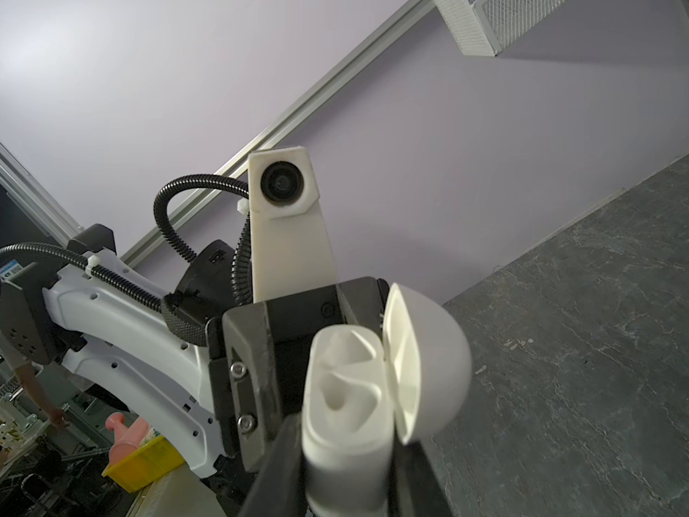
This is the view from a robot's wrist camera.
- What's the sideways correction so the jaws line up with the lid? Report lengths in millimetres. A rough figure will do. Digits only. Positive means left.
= -18
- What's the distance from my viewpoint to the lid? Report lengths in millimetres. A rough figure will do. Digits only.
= 84
